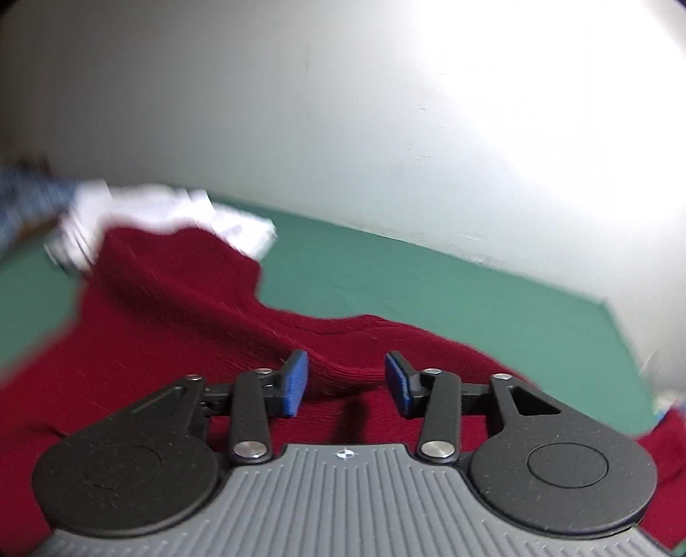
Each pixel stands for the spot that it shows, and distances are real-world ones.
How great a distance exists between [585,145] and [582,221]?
0.340ft

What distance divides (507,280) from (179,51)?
0.64 metres

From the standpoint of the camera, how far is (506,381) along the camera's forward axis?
3.33 inches

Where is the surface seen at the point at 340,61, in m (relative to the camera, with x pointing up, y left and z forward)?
(0.292, 0.009, 0.346)

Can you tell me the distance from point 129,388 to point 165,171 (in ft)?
2.03

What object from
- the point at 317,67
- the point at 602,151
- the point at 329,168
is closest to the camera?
the point at 602,151

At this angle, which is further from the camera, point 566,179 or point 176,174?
point 176,174

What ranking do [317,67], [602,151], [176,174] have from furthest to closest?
[176,174]
[317,67]
[602,151]

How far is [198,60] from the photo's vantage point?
406 millimetres

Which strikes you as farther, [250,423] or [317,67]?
[317,67]

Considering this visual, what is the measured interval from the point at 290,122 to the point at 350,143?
0.326 feet

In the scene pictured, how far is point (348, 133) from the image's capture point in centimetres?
40.7

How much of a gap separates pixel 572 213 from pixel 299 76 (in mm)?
414

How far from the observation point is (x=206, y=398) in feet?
0.26

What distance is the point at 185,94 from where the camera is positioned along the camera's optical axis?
1.501 feet

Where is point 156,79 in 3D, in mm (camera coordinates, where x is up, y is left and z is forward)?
(409, 380, 454)

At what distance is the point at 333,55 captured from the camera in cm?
34.2

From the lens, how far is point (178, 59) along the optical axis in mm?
414

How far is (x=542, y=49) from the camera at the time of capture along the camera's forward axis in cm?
23.8

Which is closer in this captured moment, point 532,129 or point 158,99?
point 532,129

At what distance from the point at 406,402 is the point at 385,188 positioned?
15.20 inches

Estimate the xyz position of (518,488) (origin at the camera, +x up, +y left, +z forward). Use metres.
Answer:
(-0.036, -0.030, 0.042)

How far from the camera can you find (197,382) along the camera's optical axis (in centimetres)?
8.2
